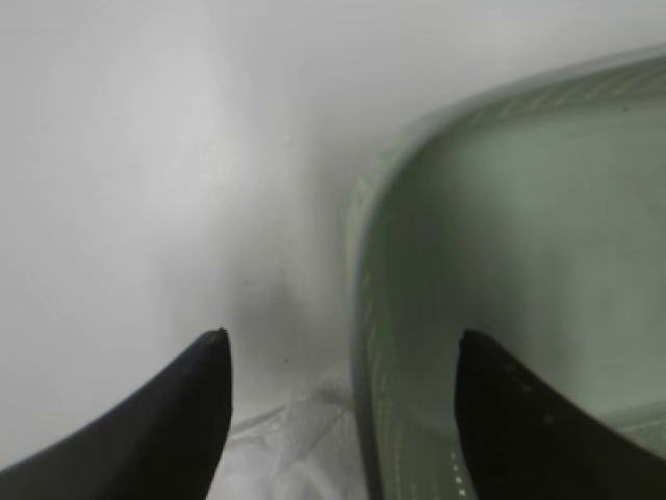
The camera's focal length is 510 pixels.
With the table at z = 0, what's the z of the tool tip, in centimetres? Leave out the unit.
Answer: 7.3
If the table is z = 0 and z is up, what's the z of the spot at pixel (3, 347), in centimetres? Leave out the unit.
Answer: 0.0
